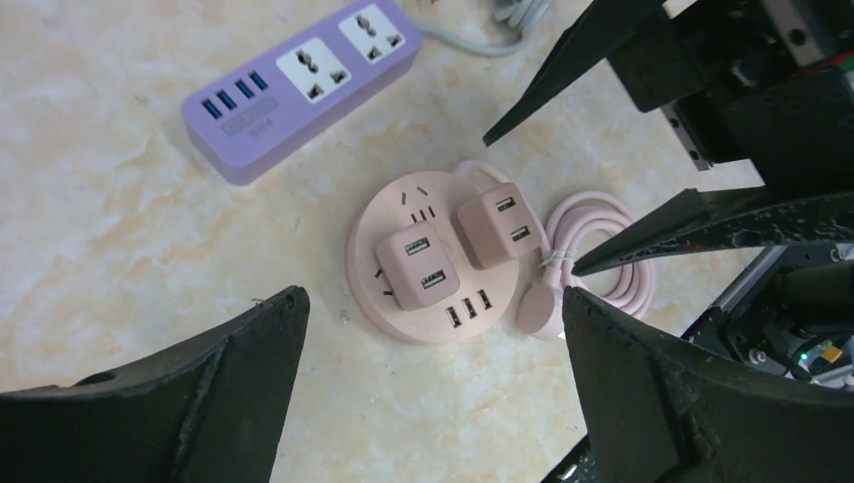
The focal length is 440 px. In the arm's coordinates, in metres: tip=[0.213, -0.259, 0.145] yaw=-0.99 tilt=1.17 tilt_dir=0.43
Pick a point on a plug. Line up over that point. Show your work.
Plug: pixel (416, 264)
Where the gripper would land: (363, 326)
Gap right in the picture ≈ 0.011 m
Gap up in the picture ≈ 0.025 m
Picture right, in the arm's axes = (cos(yaw), sin(yaw)) = (cos(-0.99), sin(-0.99)) = (0.549, -0.836)
Picture up, in the arm's axes = (-sin(yaw), cos(yaw)) = (0.836, 0.549)
Move = gap right × picture right + gap up × picture up = 0.011 × (0.549, -0.836) + 0.025 × (0.836, 0.549) = (0.027, 0.005) m
Target = tip + move = (0.213, -0.259) + (0.027, 0.005) = (0.240, -0.254) m
Length of the move = √(0.027² + 0.005²) = 0.027 m
Lined up already (within 0.02 m)? 0.027 ≥ 0.02, so no
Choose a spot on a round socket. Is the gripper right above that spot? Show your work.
Round socket: pixel (425, 196)
Where the gripper would land: (363, 326)
Gap right in the picture ≈ 0.030 m
Gap up in the picture ≈ 0.078 m
Picture right, in the arm's axes = (cos(yaw), sin(yaw)) = (cos(-0.99), sin(-0.99)) = (0.549, -0.836)
Picture up, in the arm's axes = (-sin(yaw), cos(yaw)) = (0.836, 0.549)
Move = gap right × picture right + gap up × picture up = 0.030 × (0.549, -0.836) + 0.078 × (0.836, 0.549) = (0.082, 0.018) m
Target = tip + move = (0.213, -0.259) + (0.082, 0.018) = (0.295, -0.241) m
Length of the move = √(0.082² + 0.018²) = 0.084 m
Lined up (within 0.02 m)? 0.084 ≥ 0.02, so no
